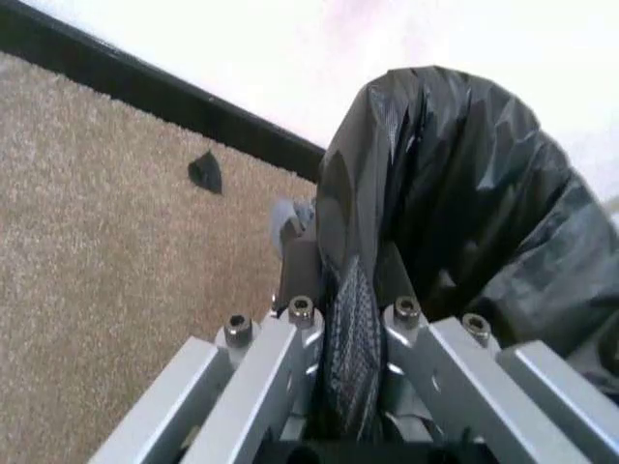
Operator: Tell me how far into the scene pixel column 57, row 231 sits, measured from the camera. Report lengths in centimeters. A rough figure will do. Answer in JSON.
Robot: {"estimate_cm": 28}
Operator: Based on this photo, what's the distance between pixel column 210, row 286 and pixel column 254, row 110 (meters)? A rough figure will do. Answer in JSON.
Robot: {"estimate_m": 0.17}
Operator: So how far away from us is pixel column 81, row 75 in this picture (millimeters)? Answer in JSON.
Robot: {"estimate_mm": 327}
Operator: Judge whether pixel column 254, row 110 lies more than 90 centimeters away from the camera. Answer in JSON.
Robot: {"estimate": false}
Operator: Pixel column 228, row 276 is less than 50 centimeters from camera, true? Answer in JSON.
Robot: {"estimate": true}
